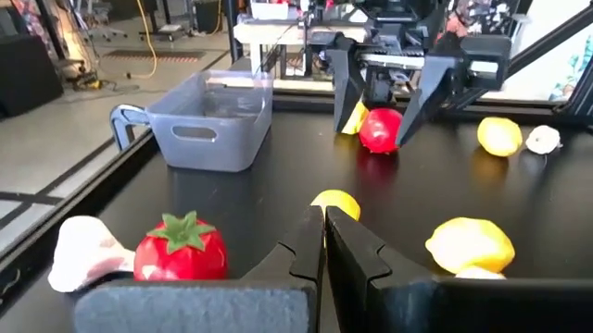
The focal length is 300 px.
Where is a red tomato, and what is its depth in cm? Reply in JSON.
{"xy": [182, 249], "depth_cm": 21.5}
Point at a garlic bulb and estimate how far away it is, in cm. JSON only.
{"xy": [542, 142], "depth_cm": 43.4}
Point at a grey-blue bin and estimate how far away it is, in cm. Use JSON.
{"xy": [208, 119], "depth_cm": 35.6}
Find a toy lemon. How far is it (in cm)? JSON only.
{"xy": [468, 243], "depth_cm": 25.0}
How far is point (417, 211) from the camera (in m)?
0.340
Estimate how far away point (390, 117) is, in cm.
42.5
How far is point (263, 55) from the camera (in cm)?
160.1
